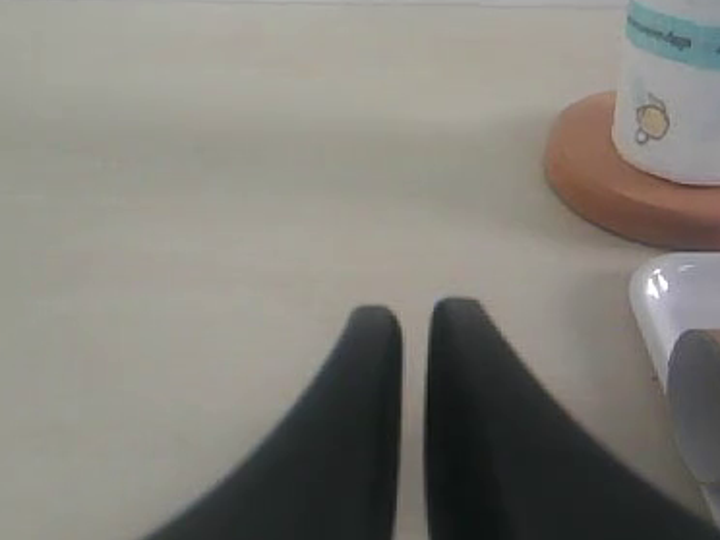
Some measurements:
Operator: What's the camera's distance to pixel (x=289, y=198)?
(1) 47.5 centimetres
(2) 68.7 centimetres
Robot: 1
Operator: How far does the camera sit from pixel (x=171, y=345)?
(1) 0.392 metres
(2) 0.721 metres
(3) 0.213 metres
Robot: 1
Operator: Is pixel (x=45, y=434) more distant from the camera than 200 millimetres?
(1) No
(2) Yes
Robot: 2
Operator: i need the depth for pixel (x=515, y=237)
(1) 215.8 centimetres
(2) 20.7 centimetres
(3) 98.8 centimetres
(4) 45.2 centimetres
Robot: 4
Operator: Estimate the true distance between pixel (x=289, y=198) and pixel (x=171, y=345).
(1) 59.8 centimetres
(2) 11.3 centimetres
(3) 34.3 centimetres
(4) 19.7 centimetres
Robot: 2
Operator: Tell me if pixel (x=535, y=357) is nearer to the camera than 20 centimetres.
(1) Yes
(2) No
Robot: 2
